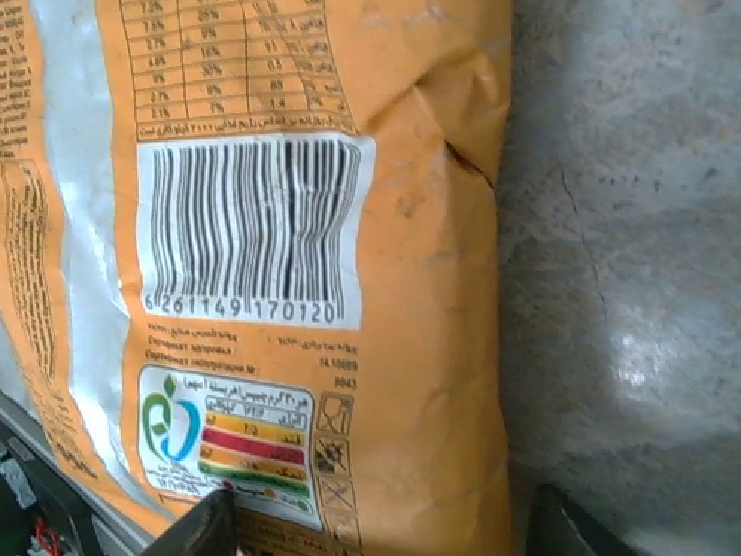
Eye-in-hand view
- Give the straight-line distance between the orange packet and the tool tip. (Unit: millimetres) Reply in plain English.
- Estimated at 58 mm.
